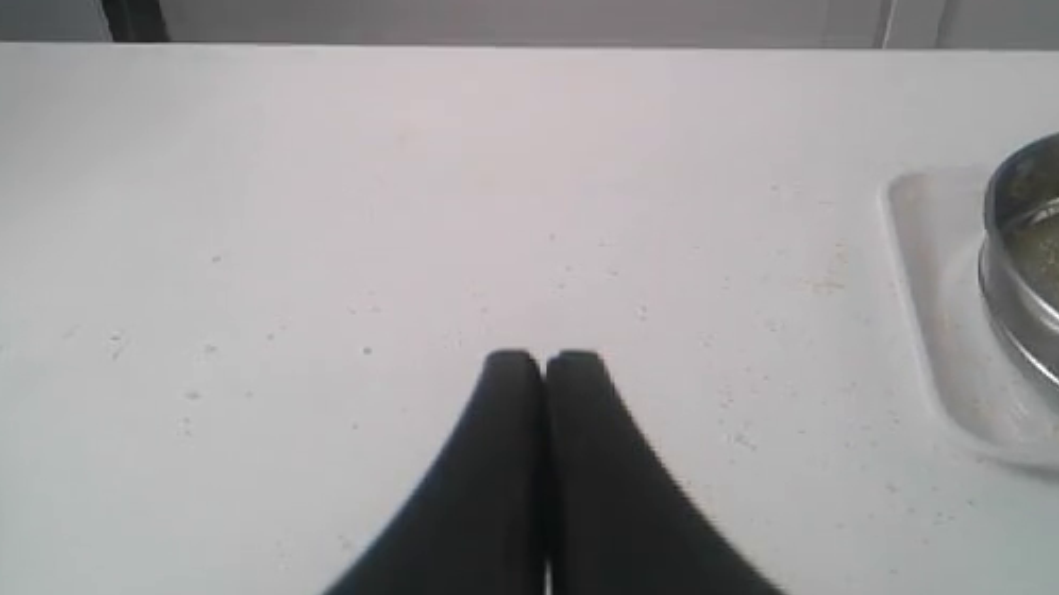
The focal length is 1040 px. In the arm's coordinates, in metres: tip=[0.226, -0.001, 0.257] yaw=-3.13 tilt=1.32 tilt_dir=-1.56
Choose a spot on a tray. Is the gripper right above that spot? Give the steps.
Tray: at (938, 326)
Going straight down, the gripper lands: below the image
Offset right in the image ≈ 0.196 m
Offset up in the image ≈ 0.278 m
Image right, in the arm's axes = (cos(yaw), sin(yaw)) = (cos(-3.13), sin(-3.13)) = (-1.000, -0.012)
Image up, in the arm's axes = (-sin(yaw), cos(yaw)) = (0.012, -1.000)
Move = offset right × image right + offset up × image up = 0.196 × (-1.000, -0.012) + 0.278 × (0.012, -1.000) = (-0.193, -0.280) m
Target = tip + move = (0.226, -0.001) + (-0.193, -0.280) = (0.033, -0.281) m
Length of the move = √((-0.193)² + (-0.280)²) = 0.340 m
Lined up (within 0.02 m)? 0.340 ≥ 0.02, so no
